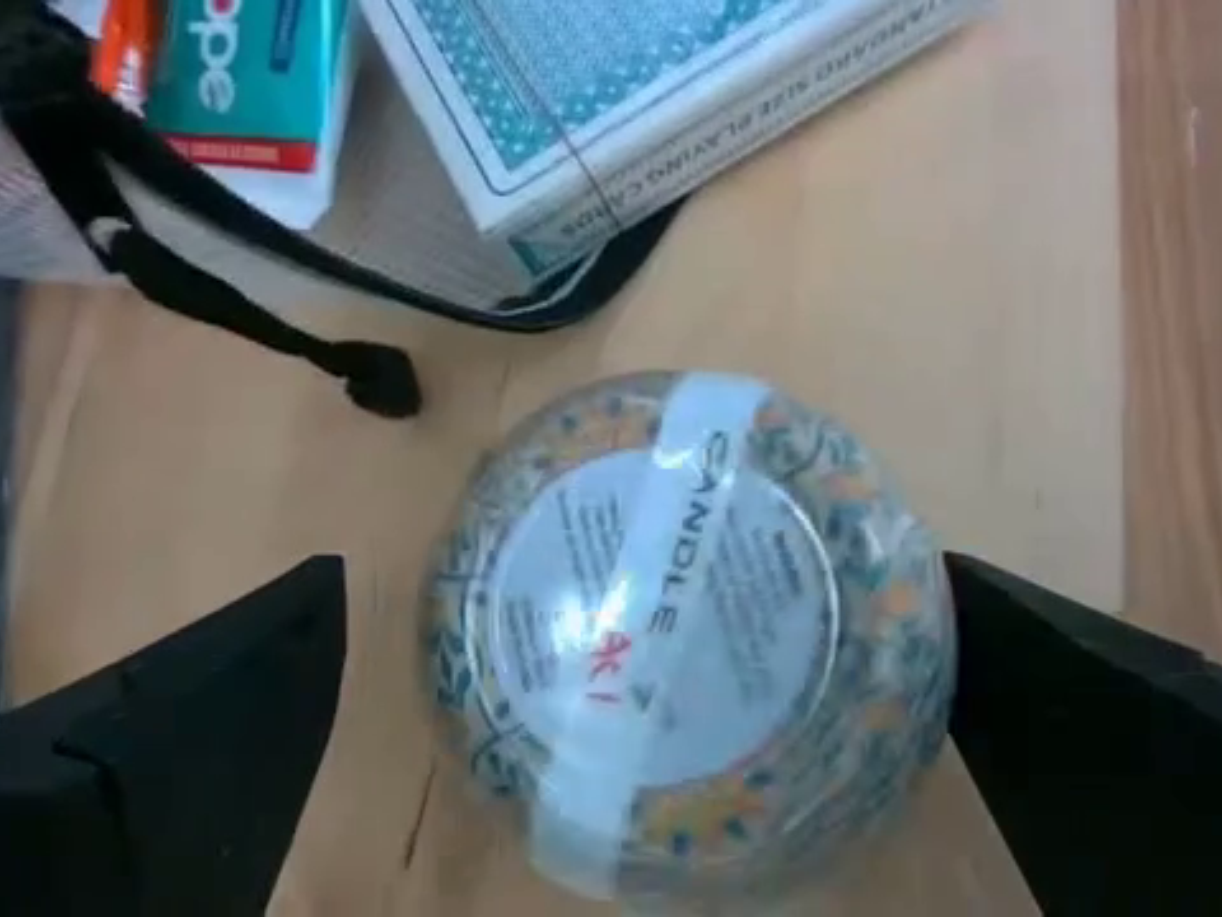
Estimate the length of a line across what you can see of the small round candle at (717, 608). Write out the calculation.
True size ≈ 5.7 cm
Endpoints: (492, 800), (878, 473)
Size in pixels = √((878 - 492)² + (800 - 473)²) = 506 px
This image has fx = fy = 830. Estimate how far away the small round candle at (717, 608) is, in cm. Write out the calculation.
Depth = focal length × true size / size in pixels = 830 × 5.7 / 506 = 9.3 cm
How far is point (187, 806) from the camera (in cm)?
6.8
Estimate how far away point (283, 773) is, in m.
0.085
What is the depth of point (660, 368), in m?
0.140
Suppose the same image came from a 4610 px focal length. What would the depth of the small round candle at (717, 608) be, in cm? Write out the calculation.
Depth = focal length × true size / size in pixels = 4610 × 5.7 / 506 = 51.9 cm
